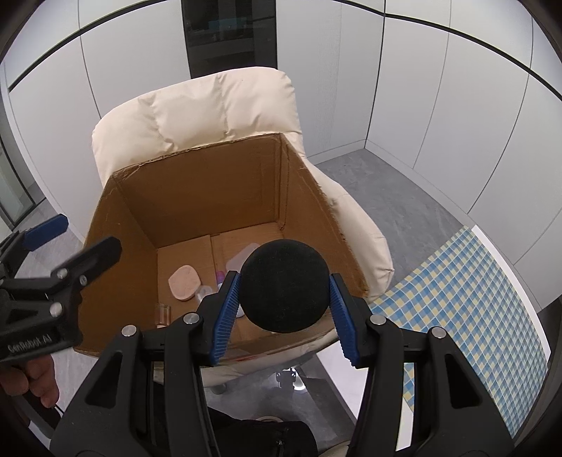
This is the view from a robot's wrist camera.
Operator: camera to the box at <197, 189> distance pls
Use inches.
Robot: I'd say 14.0 inches.
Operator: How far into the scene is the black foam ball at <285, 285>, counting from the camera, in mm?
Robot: The depth is 111 millimetres.
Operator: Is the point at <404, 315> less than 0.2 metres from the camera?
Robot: no
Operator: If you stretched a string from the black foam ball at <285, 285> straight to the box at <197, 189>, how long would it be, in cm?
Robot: Close to 30.0 centimetres.
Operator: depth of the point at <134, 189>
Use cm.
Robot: 30.4 centimetres.
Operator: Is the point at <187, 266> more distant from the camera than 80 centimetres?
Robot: no
